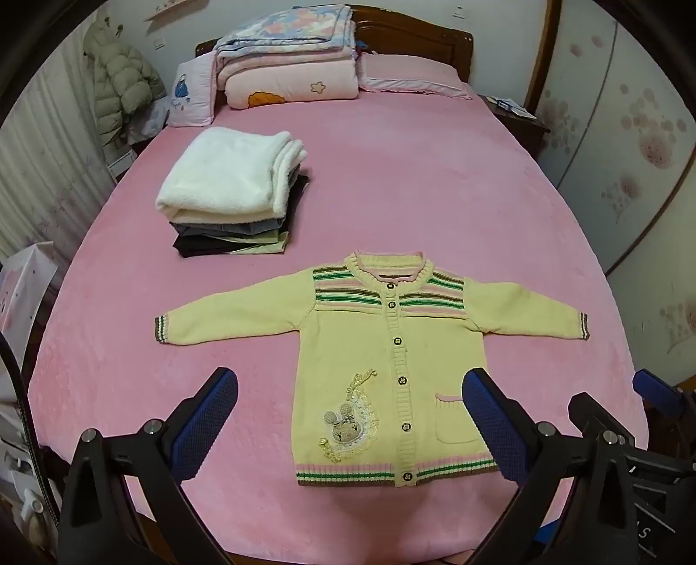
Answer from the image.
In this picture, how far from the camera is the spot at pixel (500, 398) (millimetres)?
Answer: Roughly 84 millimeters from the viewpoint.
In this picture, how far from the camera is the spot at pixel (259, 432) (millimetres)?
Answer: Roughly 353 millimeters from the viewpoint.
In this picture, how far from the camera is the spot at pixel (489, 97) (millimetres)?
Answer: Roughly 1264 millimeters from the viewpoint.
